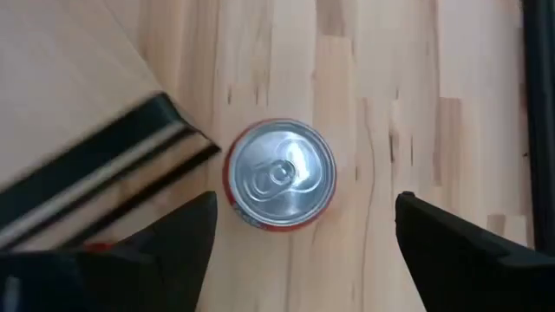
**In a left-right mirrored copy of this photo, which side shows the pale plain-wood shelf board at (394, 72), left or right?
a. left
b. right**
a.

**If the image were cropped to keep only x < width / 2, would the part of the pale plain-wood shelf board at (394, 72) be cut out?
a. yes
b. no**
a.

